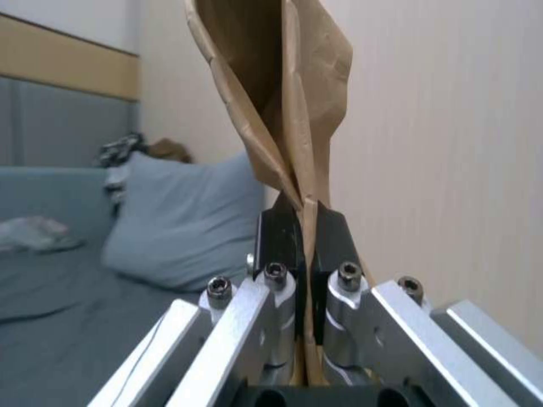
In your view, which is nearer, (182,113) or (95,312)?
(95,312)

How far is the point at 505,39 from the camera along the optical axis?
1.687 feet

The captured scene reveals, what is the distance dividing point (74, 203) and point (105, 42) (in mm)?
730

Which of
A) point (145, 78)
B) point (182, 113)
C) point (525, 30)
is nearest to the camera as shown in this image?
point (525, 30)

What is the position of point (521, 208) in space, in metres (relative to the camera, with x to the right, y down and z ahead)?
(0.480, 0.008, 0.523)

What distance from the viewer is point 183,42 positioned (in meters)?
1.30

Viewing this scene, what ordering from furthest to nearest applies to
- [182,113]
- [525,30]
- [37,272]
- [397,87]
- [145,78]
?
[145,78] > [182,113] > [37,272] > [397,87] > [525,30]

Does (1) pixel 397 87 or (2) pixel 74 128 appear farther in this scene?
(2) pixel 74 128

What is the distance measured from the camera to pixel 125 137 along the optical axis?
1.69 metres

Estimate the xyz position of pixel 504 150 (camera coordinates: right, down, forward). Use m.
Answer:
(0.455, -0.076, 0.532)

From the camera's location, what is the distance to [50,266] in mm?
1028

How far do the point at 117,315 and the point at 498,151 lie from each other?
962 mm

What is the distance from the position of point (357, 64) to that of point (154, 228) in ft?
2.59

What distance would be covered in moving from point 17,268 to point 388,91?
1.31 metres

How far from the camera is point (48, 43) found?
1.44 m

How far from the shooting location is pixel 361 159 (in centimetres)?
74.2

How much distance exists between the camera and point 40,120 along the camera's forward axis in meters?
1.44

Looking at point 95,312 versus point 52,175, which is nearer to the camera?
point 95,312

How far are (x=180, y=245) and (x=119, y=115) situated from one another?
1101 mm

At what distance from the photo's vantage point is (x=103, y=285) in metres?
0.93

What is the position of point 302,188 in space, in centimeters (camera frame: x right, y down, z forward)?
(1.3, -0.4, 11.2)

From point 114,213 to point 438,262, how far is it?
1550 mm

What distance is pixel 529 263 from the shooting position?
52.3cm
